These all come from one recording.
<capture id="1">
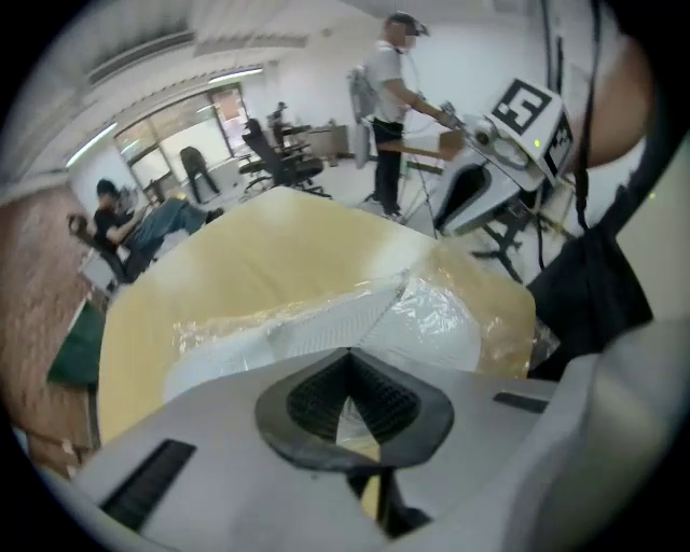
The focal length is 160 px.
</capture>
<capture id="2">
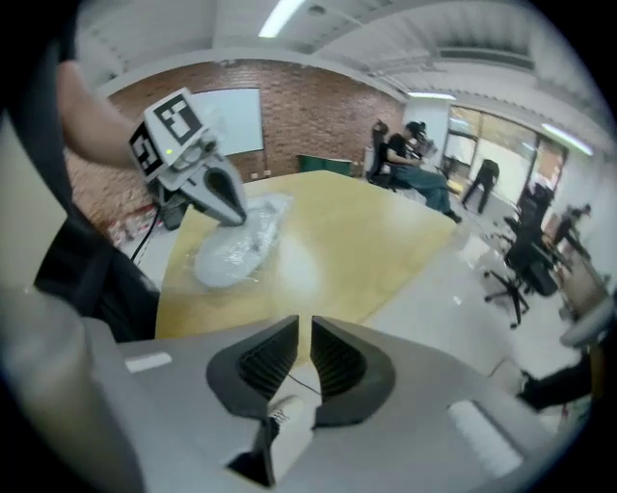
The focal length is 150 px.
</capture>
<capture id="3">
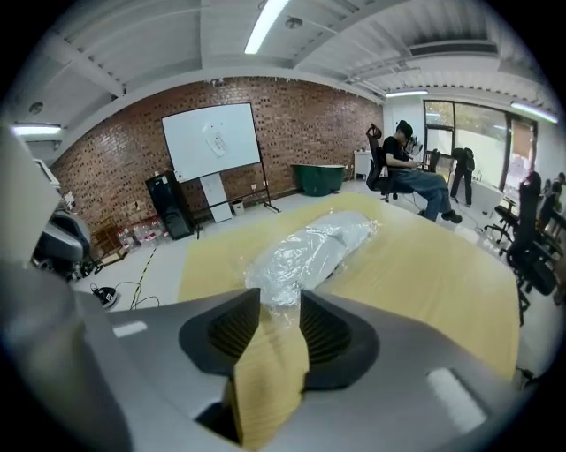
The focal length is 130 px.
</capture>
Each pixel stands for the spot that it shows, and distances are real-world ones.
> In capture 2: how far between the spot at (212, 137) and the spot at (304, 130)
301.6 cm.
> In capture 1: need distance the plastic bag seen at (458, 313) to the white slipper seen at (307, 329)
15.2 cm.
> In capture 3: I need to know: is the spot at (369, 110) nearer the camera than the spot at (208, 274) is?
No.
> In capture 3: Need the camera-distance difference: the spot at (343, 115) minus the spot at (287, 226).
224.4 cm.
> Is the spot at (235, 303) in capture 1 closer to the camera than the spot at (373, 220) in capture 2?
Yes.
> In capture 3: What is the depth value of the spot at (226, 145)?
155.7 cm.
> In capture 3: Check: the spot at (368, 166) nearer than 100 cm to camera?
No.
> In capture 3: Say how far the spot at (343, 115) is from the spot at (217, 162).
318.8 cm.
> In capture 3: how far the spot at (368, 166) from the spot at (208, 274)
409.8 cm.
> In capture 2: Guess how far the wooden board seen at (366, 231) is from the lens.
25.0 cm.
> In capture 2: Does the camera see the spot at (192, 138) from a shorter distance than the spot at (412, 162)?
Yes.
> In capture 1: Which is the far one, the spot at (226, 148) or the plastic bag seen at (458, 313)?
The spot at (226, 148).
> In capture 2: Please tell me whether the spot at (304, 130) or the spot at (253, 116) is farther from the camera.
The spot at (304, 130).
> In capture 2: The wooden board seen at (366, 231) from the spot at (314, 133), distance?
312.4 cm.
